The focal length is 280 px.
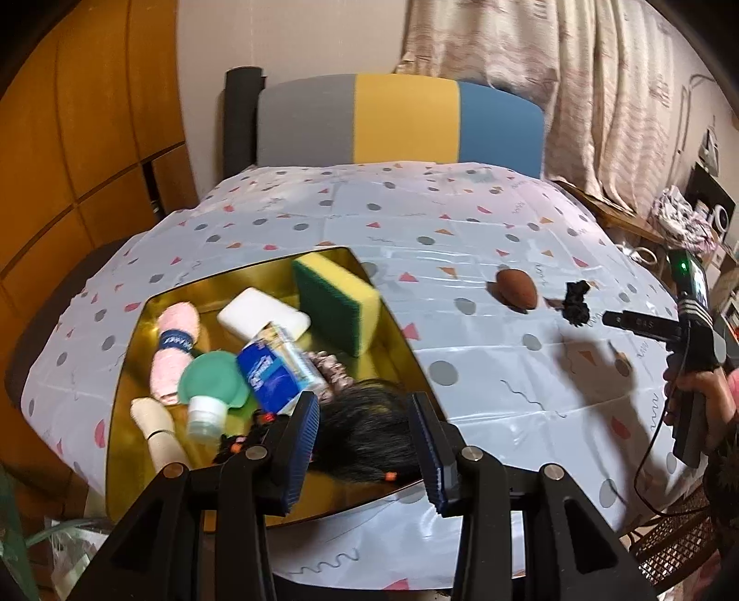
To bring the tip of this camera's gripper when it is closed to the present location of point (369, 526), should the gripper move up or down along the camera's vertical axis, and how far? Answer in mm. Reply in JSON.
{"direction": "down", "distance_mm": 119}

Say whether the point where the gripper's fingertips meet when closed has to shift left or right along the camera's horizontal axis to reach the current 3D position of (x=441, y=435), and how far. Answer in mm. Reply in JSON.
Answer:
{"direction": "right", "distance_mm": 26}

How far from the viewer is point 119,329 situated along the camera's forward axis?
316mm

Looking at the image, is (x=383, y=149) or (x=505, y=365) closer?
(x=505, y=365)

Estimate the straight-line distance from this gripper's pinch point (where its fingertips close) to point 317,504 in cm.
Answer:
12.1

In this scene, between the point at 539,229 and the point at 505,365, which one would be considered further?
the point at 539,229

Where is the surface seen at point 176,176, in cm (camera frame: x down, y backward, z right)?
(-70.1, -100.8, -89.3)

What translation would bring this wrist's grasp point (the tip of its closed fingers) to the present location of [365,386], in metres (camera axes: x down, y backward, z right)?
(0.012, -0.073, 0.002)

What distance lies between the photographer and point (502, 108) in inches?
29.26

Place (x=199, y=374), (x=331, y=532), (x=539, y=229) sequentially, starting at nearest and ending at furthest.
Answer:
1. (x=331, y=532)
2. (x=199, y=374)
3. (x=539, y=229)

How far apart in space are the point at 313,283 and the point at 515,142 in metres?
1.05

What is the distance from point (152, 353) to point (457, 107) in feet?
3.68

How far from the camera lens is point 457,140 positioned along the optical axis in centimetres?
83.4

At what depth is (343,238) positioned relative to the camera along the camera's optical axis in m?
0.46

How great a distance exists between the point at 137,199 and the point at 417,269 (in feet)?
3.77

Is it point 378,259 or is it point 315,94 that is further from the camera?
point 315,94

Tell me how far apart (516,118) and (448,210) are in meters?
0.67

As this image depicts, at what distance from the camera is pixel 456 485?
66 mm

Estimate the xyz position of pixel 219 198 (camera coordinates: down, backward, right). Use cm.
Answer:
(-36.4, -69.5, -41.9)

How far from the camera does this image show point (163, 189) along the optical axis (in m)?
0.93

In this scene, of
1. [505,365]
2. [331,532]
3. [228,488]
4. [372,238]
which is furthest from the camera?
[372,238]

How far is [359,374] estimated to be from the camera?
269 mm

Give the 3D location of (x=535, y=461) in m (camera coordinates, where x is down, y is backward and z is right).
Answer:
(0.125, -0.200, 0.156)

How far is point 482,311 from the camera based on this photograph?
339 millimetres

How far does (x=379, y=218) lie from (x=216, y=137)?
1175 mm

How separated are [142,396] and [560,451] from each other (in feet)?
1.41

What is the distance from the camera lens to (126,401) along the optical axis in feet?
0.65
